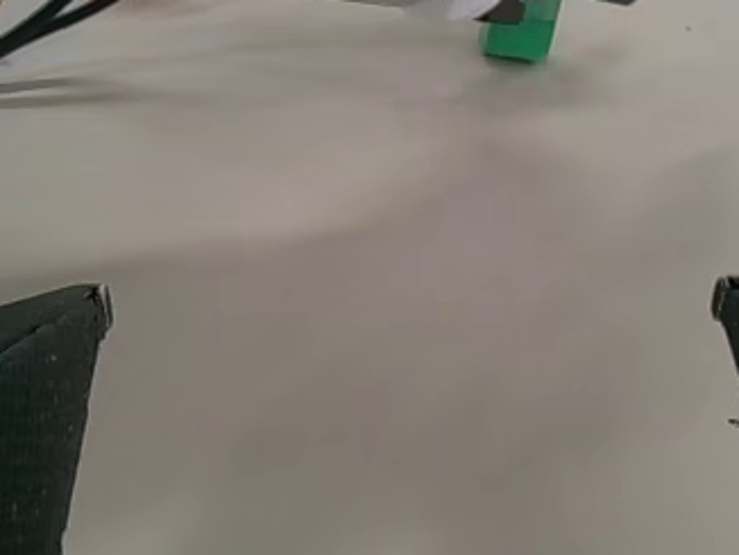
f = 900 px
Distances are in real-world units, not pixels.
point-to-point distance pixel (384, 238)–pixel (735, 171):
0.180 metres
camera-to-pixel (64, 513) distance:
0.090 metres
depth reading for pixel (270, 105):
0.356 metres
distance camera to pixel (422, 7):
0.329 metres
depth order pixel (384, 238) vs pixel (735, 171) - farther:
pixel (735, 171)
